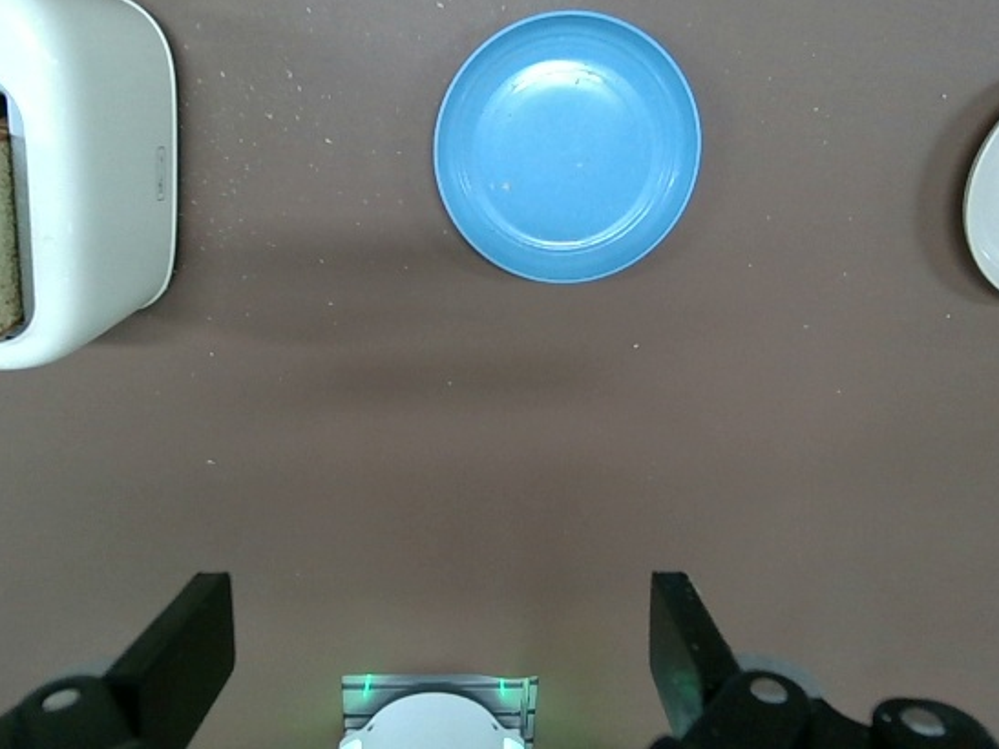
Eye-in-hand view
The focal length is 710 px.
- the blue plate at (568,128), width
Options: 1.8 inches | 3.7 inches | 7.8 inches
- 7.8 inches
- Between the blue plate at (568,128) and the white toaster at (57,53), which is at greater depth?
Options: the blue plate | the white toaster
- the blue plate
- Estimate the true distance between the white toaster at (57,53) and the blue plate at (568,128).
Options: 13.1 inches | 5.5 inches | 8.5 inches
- 13.1 inches
